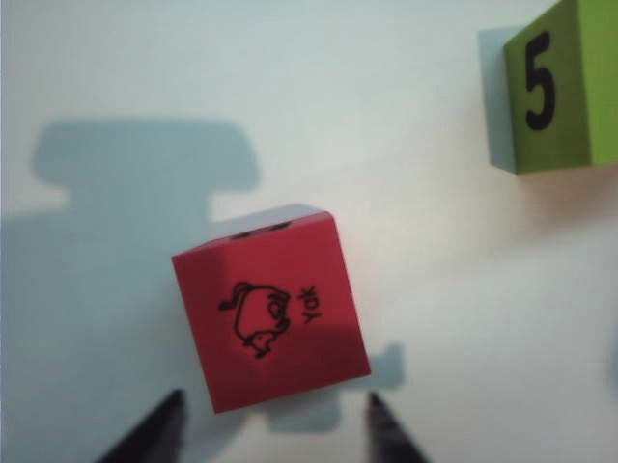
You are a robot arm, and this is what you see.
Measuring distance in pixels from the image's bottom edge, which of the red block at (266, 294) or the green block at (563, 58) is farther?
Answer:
the green block
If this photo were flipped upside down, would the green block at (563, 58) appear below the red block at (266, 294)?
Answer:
yes
